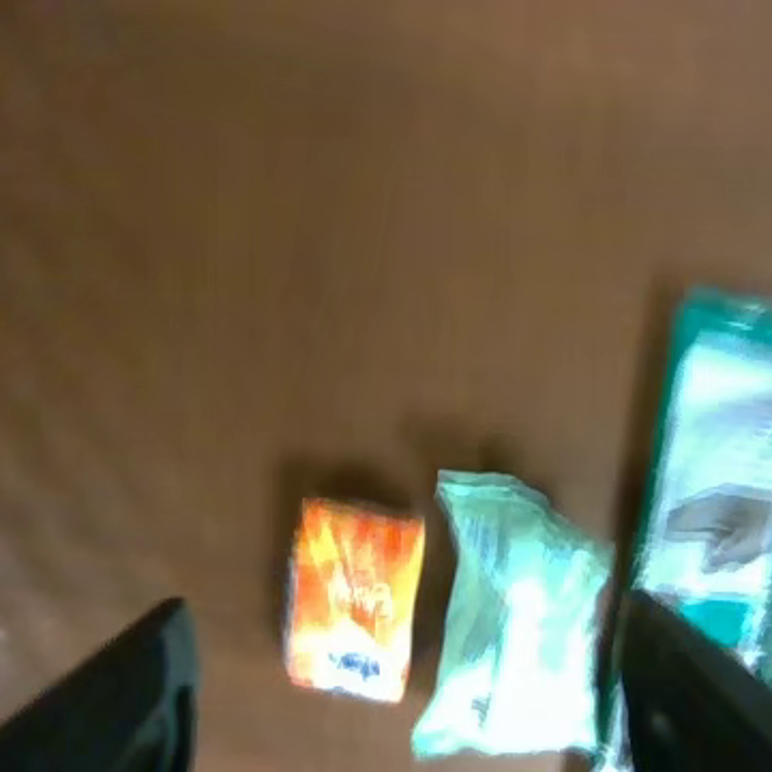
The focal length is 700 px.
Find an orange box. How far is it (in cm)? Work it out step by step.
Position in the image: (357, 597)
Endpoints: (339, 693), (362, 505)
Apparent size = √((362 − 339)² + (693 − 505)²) = 189 px
True size ≈ 8.0 cm
Depth = focal length × true size / apparent size = 700 × 8.0 / 189 = 29.6 cm
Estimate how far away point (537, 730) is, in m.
0.29
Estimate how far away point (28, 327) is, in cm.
30.1
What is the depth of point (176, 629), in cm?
8.6
